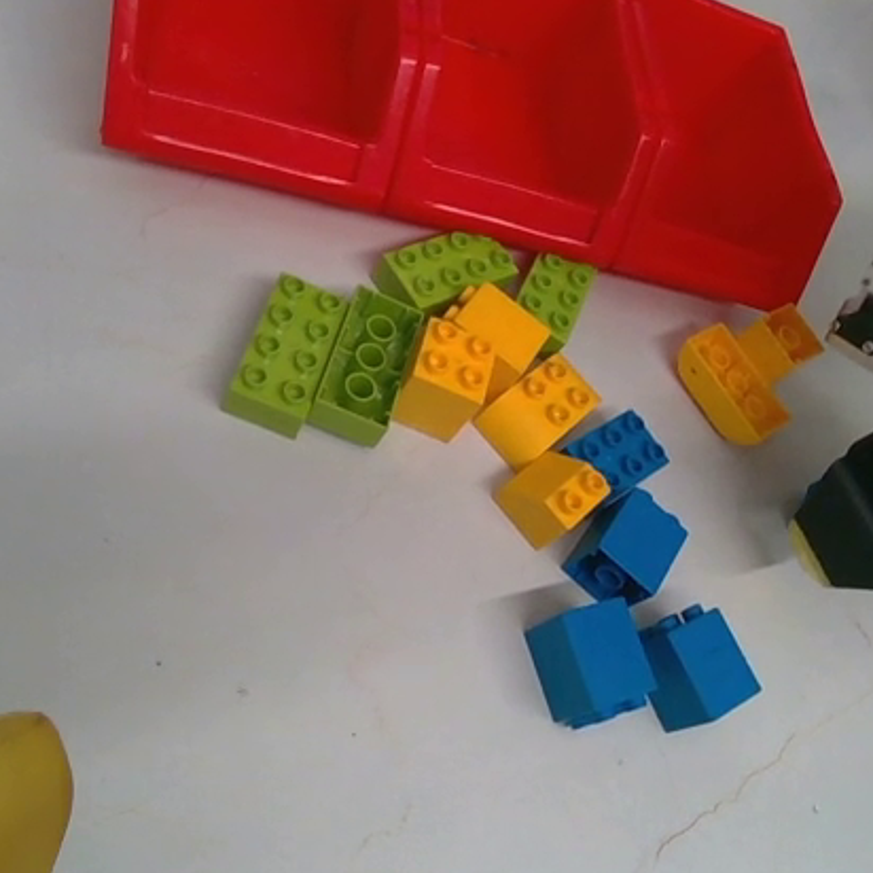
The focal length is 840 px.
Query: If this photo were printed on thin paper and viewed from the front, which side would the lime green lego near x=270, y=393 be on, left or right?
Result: left
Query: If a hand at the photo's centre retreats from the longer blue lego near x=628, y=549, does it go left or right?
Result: left
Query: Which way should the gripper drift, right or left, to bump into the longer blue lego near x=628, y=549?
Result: right
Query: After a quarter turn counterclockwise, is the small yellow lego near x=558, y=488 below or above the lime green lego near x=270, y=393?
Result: above
